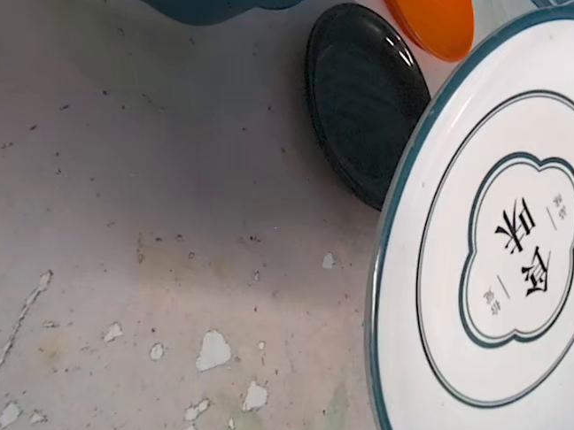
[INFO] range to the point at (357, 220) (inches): 16.6
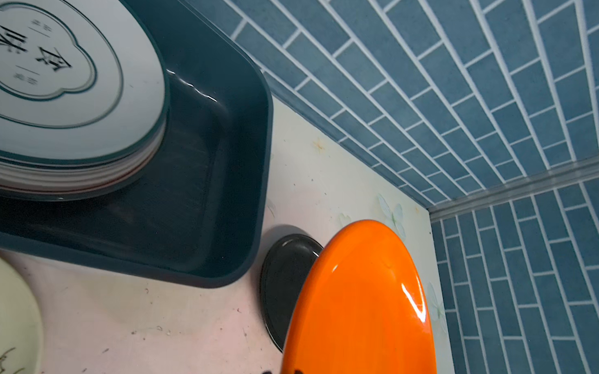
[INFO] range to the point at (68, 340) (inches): 7.2
